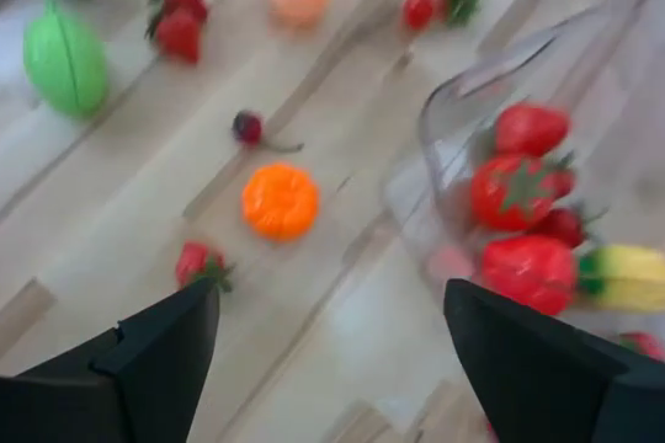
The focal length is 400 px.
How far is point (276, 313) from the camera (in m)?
0.281
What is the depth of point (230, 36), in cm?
31.6
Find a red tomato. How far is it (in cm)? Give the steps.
Pixel: (511, 195)
Opposite edges: (512, 155), (512, 230)
Apparent size = 230 - 155 = 75 px
Actual size ≈ 5.2 cm
Distance from the camera = focal length · actual size / apparent size = 400 · 5.2 / 75 = 27.7 cm
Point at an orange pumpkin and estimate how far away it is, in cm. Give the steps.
Pixel: (282, 191)
Opposite edges: (280, 164), (280, 240)
Apparent size = 240 - 164 = 76 px
Actual size ≈ 5.1 cm
Distance from the camera = focal length · actual size / apparent size = 400 · 5.1 / 76 = 26.8 cm
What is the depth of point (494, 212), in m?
0.274
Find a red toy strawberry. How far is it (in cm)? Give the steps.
Pixel: (200, 263)
Opposite edges: (177, 263), (232, 269)
Apparent size = √((232 - 177)² + (269 - 263)²) = 55 px
Actual size ≈ 3.7 cm
Distance from the camera = focal length · actual size / apparent size = 400 · 3.7 / 55 = 26.9 cm
